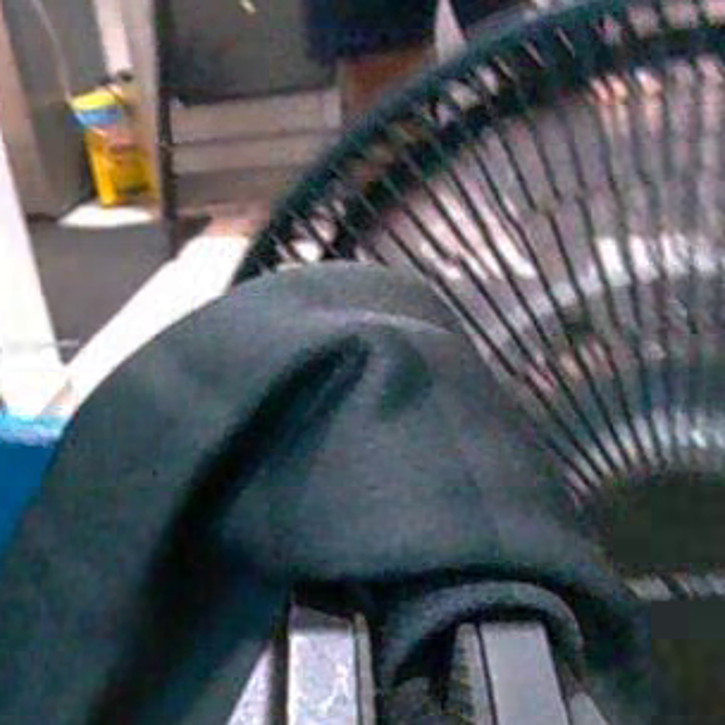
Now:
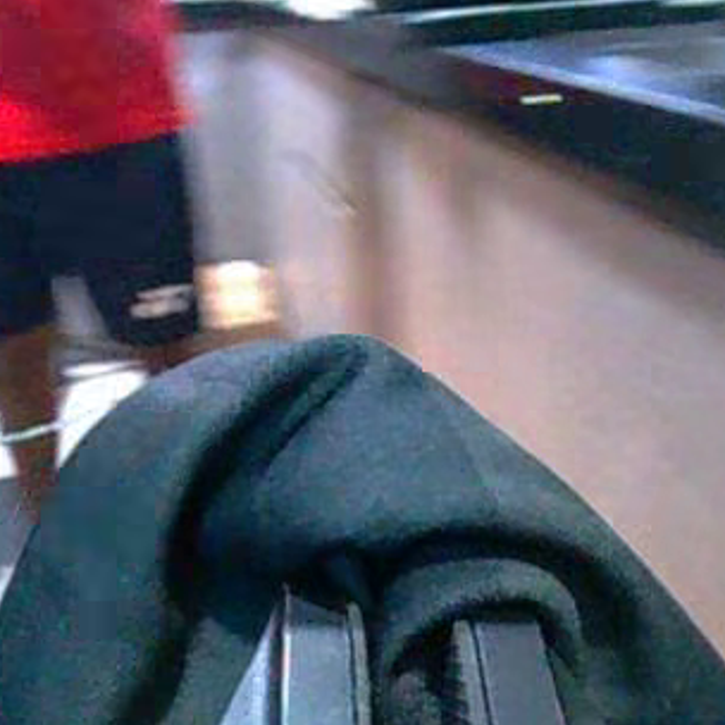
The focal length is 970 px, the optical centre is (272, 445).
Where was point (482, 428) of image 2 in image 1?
moved
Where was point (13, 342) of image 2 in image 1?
[381, 73]
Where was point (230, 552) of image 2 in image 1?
on the gripper
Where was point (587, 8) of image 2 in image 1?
out of view
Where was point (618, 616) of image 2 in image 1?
on the gripper
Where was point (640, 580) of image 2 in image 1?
on the gripper
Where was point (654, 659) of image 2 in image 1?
on the gripper
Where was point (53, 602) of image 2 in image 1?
on the gripper
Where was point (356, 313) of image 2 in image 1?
out of view
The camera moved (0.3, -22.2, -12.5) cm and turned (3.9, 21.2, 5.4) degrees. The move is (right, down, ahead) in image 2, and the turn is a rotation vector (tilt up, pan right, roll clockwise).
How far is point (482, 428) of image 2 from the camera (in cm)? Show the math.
Same point in image 1: it moved, so can't triangulate
Depth by eye ~ 11.4 cm
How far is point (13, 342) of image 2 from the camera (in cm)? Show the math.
Same point in image 1: (381, 73)
Lens distortion: small
Corrected for the turn = (381, 73) rotated by (-3.9, -21.2, -5.4) degrees = (-15, 145)
Disparity in y = 145 - 342 = -197 px
Pixels from centre = 145 - 445 = -300 px
Depth = (focal length * move down - pixels from centre * move ahead) / disparity = (970 * (-22.2) - (-300) * (-12.5)) / (-197) = (-21534 - 3750) / (-197) = -25284 / (-197) = 128.3 cm
